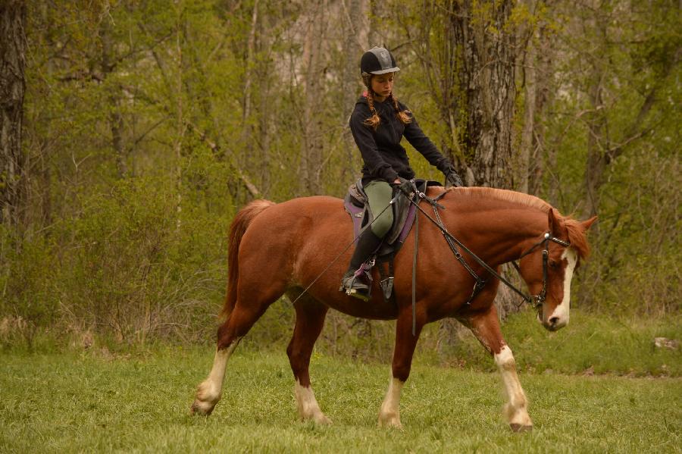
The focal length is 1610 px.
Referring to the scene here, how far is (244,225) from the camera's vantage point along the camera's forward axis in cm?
1675

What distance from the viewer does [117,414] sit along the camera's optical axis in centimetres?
1572

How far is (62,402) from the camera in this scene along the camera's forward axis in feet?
56.1

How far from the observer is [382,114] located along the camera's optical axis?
14.7 metres

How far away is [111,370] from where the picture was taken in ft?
72.9

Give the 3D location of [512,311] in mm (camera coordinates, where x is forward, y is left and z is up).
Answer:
(28734, -3067, -1503)

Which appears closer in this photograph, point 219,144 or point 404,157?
point 404,157

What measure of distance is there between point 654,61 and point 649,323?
2031 centimetres

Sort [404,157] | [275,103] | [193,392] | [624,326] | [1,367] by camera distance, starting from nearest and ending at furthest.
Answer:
1. [404,157]
2. [193,392]
3. [1,367]
4. [624,326]
5. [275,103]

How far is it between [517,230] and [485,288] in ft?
1.98

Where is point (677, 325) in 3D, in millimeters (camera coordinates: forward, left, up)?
(28422, -5940, -1741)

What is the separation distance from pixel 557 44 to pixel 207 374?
1149 inches

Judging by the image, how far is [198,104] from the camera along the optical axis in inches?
1887

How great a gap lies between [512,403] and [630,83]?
3701 cm

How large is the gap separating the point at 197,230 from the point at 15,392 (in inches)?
545

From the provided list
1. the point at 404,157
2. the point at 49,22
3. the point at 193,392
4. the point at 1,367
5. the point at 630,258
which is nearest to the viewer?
the point at 404,157

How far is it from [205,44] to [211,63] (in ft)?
5.27

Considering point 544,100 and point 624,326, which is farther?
point 544,100

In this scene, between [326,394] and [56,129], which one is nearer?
[326,394]

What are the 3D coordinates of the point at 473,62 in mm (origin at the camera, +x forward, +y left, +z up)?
(26594, -2187, 2719)

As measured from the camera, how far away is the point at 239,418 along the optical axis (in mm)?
14930

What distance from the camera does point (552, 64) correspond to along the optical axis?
4672 centimetres

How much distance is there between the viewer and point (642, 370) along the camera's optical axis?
86.7 ft
